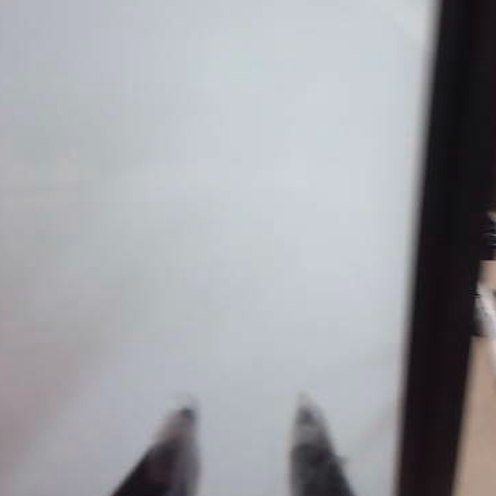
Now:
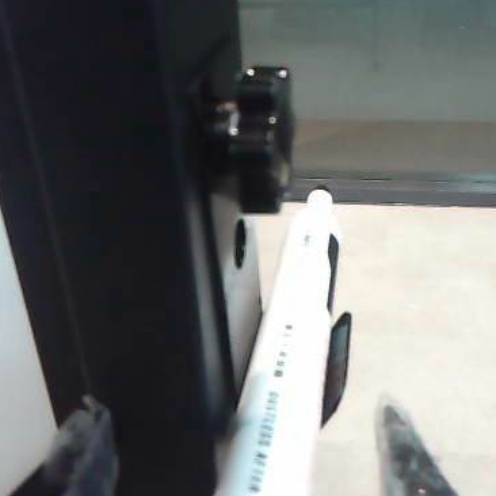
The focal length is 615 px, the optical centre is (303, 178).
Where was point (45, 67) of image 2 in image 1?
[454, 232]
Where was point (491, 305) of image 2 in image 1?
hidden
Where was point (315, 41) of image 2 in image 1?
hidden
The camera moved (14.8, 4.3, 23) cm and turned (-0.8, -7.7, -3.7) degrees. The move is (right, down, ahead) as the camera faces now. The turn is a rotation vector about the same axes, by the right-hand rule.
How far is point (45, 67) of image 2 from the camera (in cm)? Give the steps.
Match in image 1: (454, 232)
Lens distortion: small
Without the rotation = (454, 232) rotated by (0.8, 7.7, 3.7) degrees = (541, 238)
Parallax in x = 541 - 45 = 496 px
Pixels from centre = 541 - 303 = 238 px
Depth = (focal length * move right - pixels from centre * move ahead) / parallax = (615 * 14.8 - 238 * 23) / 496 = (9102 - 5474) / 496 = 3628 / 496 = 7.3 cm
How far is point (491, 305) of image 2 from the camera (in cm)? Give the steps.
Match in image 1: hidden, so can't triangulate
Depth ≈ 141.0 cm
